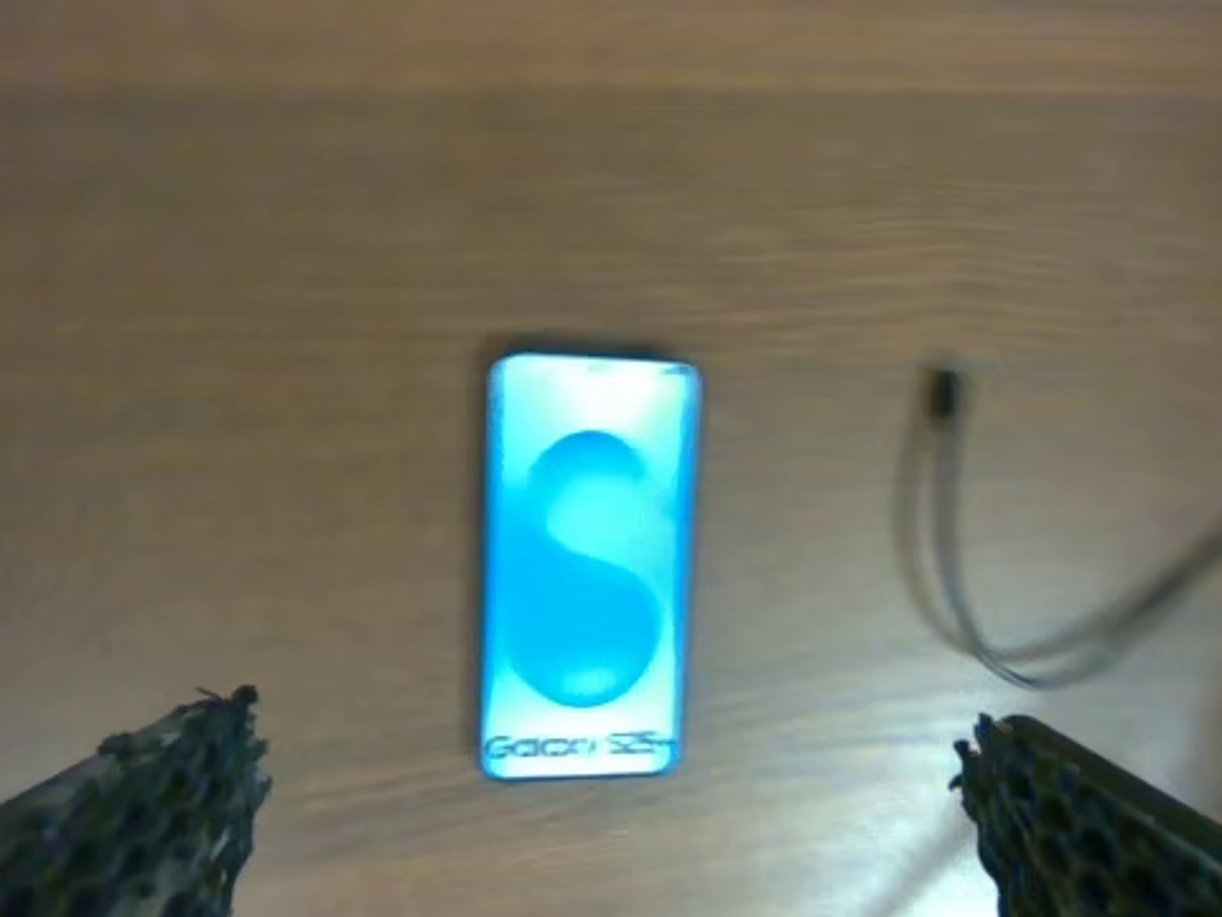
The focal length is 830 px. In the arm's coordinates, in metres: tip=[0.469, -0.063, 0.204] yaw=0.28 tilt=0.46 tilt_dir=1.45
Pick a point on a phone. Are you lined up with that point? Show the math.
Phone: at (591, 416)
Where the gripper would land: (516, 534)
Error right in the image: about 0.027 m
Error up in the image: about 0.042 m
Image right, in the arm's axes = (cos(yaw), sin(yaw)) = (cos(0.28), sin(0.28)) = (0.961, 0.276)
Image up, in the arm's axes = (-sin(yaw), cos(yaw)) = (-0.276, 0.961)
Move = error right * image right + error up * image up = 0.027 * (0.961, 0.276) + 0.042 * (-0.276, 0.961) = (0.014, 0.048) m
Goal = tip + move = (0.469, -0.063) + (0.014, 0.048) = (0.483, -0.015) m
Length of the move = sqrt(0.014^2 + 0.048^2) = 0.050 m
Lined up (within 0.02 m)? 0.050 >= 0.02, so no
